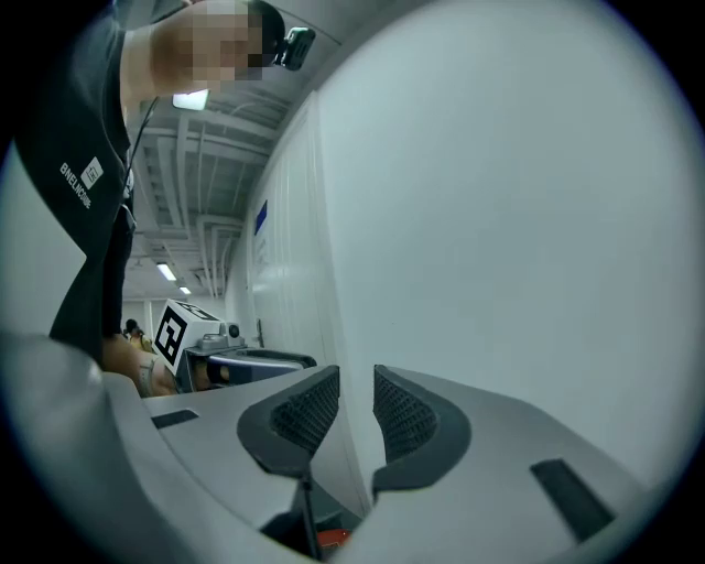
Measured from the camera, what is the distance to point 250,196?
4.765 ft

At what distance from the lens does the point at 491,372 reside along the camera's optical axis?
0.620ft

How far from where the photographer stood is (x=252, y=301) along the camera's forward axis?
4.031 ft

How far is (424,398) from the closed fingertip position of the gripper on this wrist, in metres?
0.059

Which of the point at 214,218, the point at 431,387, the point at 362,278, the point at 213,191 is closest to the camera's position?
the point at 431,387

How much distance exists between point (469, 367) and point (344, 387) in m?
0.344

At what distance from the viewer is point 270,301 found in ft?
2.942

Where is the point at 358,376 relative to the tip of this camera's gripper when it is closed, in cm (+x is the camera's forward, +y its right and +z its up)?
(28.2, 1.5, -17.7)

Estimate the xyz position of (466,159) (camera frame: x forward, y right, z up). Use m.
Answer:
(0.200, 0.180, 0.205)

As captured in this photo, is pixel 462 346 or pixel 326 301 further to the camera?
pixel 326 301

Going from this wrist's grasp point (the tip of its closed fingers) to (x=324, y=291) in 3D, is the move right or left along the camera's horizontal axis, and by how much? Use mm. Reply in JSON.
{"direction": "left", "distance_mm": 85}

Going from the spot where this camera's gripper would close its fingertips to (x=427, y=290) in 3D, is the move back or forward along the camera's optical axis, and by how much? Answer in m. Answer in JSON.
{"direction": "forward", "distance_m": 0.159}

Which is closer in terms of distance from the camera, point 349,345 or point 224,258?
point 349,345

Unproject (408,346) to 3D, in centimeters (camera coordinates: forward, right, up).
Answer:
(29.3, 9.9, -11.5)

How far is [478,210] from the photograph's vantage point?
0.200 meters

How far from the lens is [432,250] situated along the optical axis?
0.258m

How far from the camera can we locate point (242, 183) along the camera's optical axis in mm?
1397

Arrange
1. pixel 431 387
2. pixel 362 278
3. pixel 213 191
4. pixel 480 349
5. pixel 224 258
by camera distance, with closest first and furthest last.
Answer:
pixel 431 387 → pixel 480 349 → pixel 362 278 → pixel 213 191 → pixel 224 258

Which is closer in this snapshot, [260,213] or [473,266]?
[473,266]

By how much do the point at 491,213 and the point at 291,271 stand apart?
0.662 metres

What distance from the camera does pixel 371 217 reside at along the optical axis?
34.7 cm

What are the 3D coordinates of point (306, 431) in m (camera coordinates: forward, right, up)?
(0.075, -0.028, -0.084)

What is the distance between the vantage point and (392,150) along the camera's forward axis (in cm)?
29.6

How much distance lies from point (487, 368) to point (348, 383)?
34.3 cm

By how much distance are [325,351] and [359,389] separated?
0.526ft

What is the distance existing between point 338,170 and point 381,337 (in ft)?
1.537

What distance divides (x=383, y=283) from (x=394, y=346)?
128 millimetres
